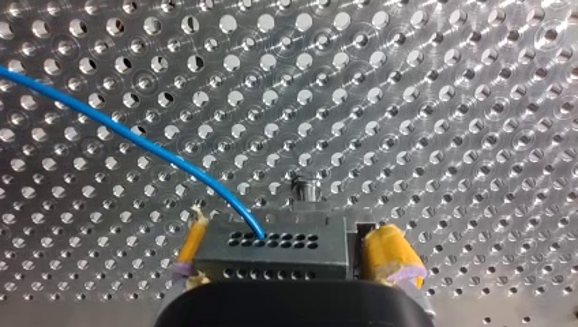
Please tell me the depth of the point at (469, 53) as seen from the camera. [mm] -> 222 millimetres
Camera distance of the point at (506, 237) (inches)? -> 10.9 inches
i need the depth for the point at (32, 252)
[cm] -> 29.0 centimetres
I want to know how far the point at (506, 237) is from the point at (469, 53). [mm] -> 131 millimetres
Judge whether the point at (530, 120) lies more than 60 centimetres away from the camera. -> No
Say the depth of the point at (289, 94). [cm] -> 23.4 centimetres
